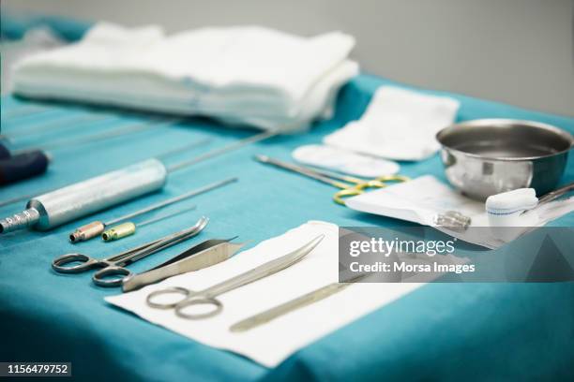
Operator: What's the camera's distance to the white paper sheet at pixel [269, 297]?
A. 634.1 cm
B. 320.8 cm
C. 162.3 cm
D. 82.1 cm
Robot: D
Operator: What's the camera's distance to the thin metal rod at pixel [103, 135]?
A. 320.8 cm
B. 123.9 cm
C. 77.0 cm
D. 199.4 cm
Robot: B
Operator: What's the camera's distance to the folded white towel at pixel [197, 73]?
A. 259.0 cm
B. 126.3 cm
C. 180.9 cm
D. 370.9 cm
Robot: B
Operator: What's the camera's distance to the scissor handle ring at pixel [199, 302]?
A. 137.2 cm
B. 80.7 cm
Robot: B
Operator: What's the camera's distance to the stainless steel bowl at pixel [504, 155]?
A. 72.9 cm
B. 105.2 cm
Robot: B
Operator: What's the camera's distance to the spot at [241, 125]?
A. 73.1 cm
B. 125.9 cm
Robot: B
